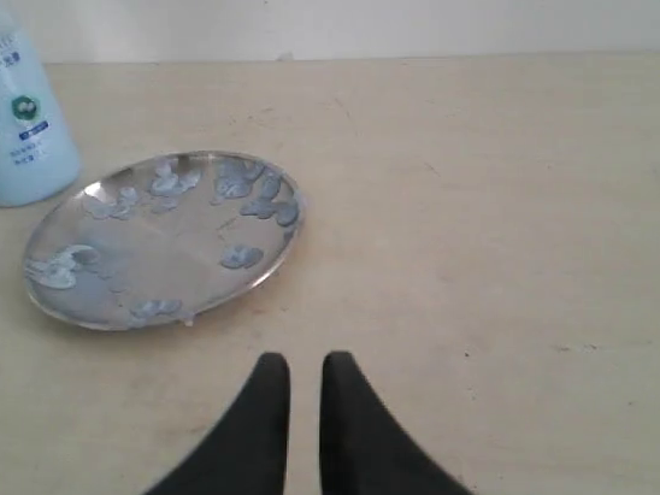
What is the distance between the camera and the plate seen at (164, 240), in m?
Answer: 0.441 meters from the camera.
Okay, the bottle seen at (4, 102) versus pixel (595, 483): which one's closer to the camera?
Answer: Looks like pixel (595, 483).
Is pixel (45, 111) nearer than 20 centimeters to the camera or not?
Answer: no
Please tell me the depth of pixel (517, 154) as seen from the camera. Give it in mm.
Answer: The camera is 487 millimeters from pixel (517, 154).
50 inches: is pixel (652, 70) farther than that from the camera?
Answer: no
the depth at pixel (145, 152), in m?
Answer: Pixel (145, 152) sits about 0.560 meters away.
